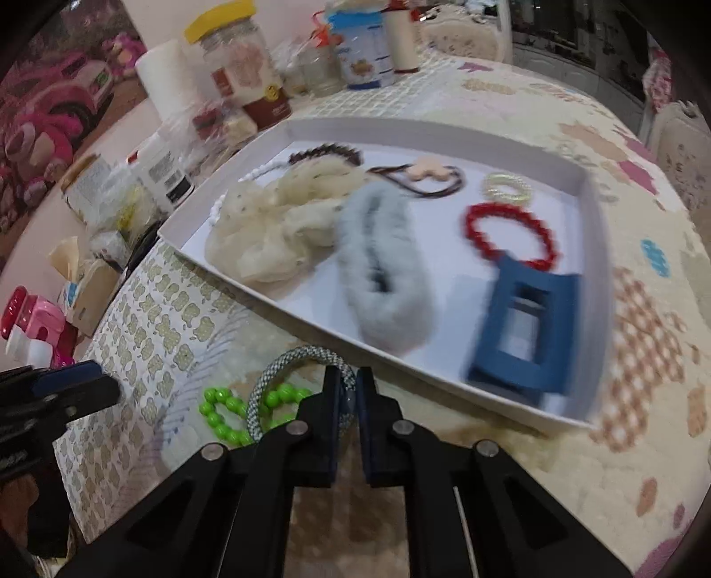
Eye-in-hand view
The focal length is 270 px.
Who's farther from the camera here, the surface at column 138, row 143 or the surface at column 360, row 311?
Between the surface at column 138, row 143 and the surface at column 360, row 311, the object deeper in the scene is the surface at column 138, row 143.
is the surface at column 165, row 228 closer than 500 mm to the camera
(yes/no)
Yes
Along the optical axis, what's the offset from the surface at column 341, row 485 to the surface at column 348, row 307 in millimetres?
From the camera, the surface at column 348, row 307 is more distant than the surface at column 341, row 485 by 49 mm.
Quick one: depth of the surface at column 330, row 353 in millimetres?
From the lens, the surface at column 330, row 353 is about 138 mm away.
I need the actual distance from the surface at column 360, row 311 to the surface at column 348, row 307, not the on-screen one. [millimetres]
The Euclidean distance from the surface at column 360, row 311 to the surface at column 348, row 307 measures 46 mm.
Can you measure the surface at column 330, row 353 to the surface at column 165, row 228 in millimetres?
The direct distance between the surface at column 330, row 353 and the surface at column 165, row 228 works out to 209 mm.
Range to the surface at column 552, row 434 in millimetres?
The estimated depth of the surface at column 552, row 434 from the camera is 89 mm.
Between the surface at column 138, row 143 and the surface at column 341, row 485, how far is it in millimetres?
A string stretched from the surface at column 341, row 485 to the surface at column 138, row 143 would measure 538 mm.
